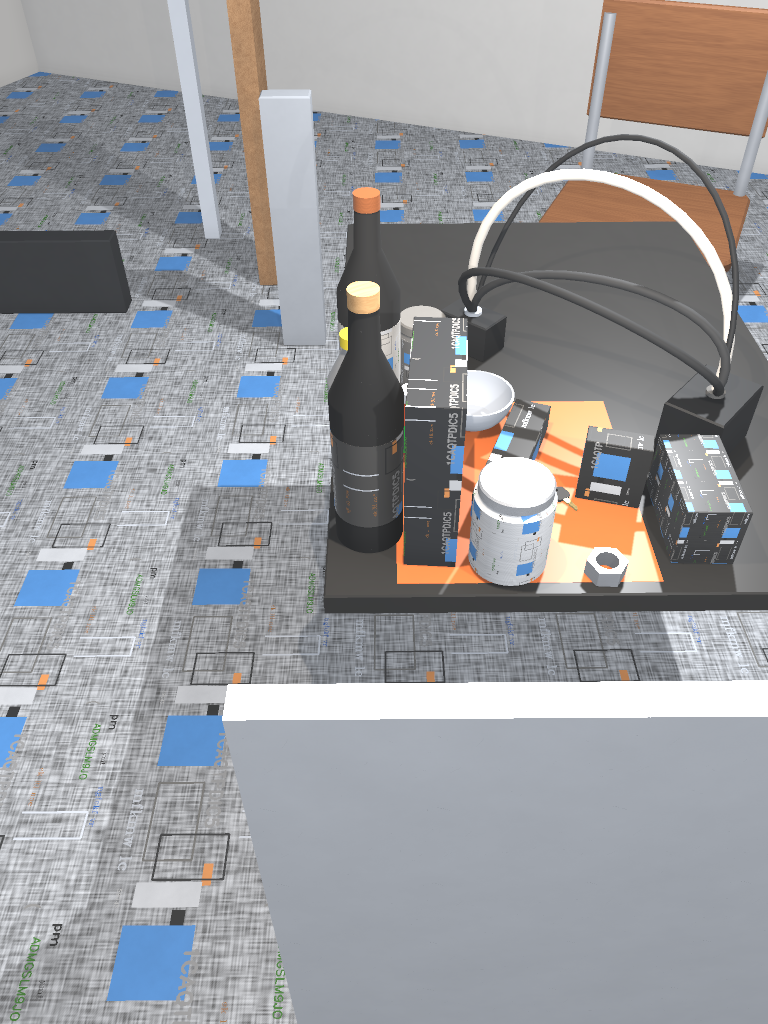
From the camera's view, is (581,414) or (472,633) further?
(472,633)

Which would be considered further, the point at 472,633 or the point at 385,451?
the point at 472,633

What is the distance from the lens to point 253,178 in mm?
2442

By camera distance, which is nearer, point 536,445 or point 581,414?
point 536,445

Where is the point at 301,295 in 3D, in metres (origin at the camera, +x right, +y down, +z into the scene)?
(-0.227, -0.596, 2.300)

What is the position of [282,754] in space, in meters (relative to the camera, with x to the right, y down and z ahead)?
(-0.050, 0.118, 0.408)

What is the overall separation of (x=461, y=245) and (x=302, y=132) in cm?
76.0

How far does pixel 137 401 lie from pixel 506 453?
1.478 meters

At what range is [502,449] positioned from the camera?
99.9cm

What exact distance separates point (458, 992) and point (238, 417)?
5.559 feet

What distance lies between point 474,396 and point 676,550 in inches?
13.98

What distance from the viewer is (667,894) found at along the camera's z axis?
521mm

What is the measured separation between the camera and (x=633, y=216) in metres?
1.956

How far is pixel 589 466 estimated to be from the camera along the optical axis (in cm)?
95.5

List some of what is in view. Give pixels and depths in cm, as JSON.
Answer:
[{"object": "jar", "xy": [512, 520], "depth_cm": 82.1}]

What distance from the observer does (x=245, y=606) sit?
5.551 feet

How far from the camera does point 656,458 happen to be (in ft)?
3.177

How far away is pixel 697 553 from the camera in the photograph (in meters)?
0.901
